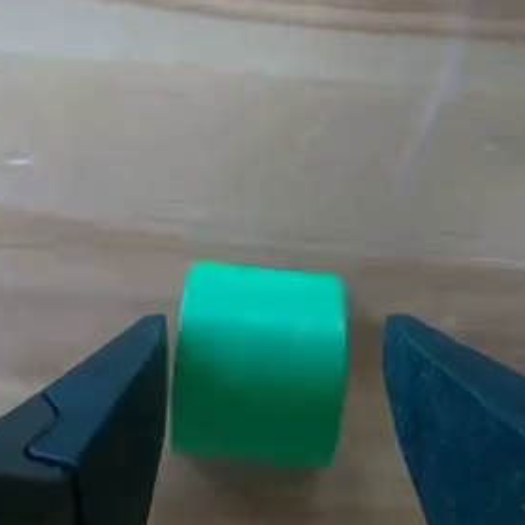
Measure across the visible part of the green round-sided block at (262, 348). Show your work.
Physical size ≈ 3.7 cm
Edge pixels: (252, 460), (270, 269)
Apparent size = √((270 − 252)² + (460 − 269)²) = 192 px
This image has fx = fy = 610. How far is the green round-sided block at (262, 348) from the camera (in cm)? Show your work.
Depth = focal length × physical size ÷ apparent size = 610 × 3.7 ÷ 192 = 11.8 cm
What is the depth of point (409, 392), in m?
0.093
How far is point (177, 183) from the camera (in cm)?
13.6
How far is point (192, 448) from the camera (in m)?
0.116
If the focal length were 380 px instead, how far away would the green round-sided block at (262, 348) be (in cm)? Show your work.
Depth = focal length × physical size ÷ apparent size = 380 × 3.7 ÷ 192 = 7.3 cm
